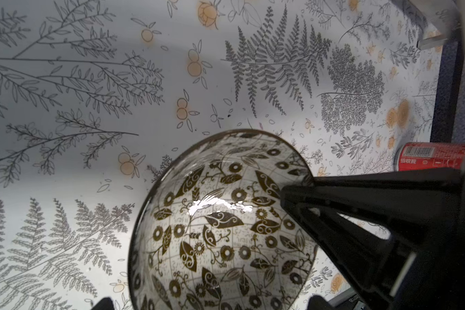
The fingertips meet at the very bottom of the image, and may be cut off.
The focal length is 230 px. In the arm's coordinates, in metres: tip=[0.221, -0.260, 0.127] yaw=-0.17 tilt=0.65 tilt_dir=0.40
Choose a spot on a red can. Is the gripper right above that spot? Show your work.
Red can: pixel (445, 155)
Spot straight below the gripper: (135, 226)
Offset right in the picture ≈ 0.438 m
Offset up in the picture ≈ 0.043 m
Picture right, in the arm's axes = (cos(yaw), sin(yaw)) = (cos(-0.17), sin(-0.17)) = (0.986, -0.169)
Picture up, in the arm's axes = (-sin(yaw), cos(yaw)) = (0.169, 0.986)
Move = offset right × picture right + offset up × picture up = 0.438 × (0.986, -0.169) + 0.043 × (0.169, 0.986) = (0.439, -0.032) m
Goal = tip + move = (0.221, -0.260) + (0.439, -0.032) = (0.660, -0.292) m
Length of the move = √(0.439² + (-0.032)²) = 0.440 m
Lined up (within 0.02 m)? 0.440 ≥ 0.02, so no
